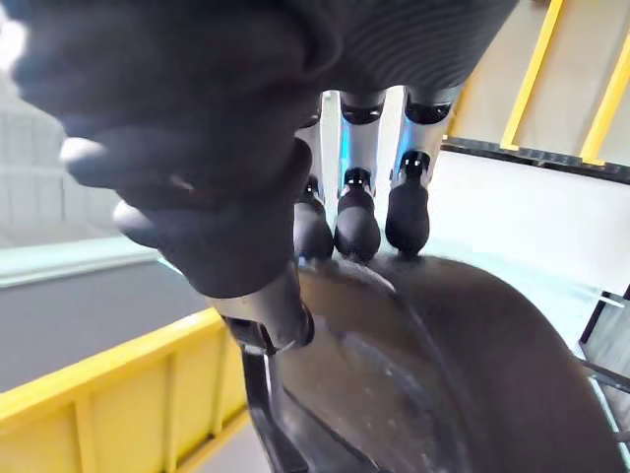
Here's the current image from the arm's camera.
Question: How far does the surface at [324, 345] lie from the point of view of this shot? Round it. Spell it out.
Answer: Ten centimetres.

Question: What distance is the surface at [382, 354] from the camera at? Round it. Spell it out.
Answer: Nine centimetres.

Question: Let me know the depth of the surface at [125, 96]. Round it. Spell it out.
Answer: Four centimetres.

Question: Which sits in front relative to the camera, the surface at [128, 34] or the surface at [430, 359]?
Answer: The surface at [128, 34].

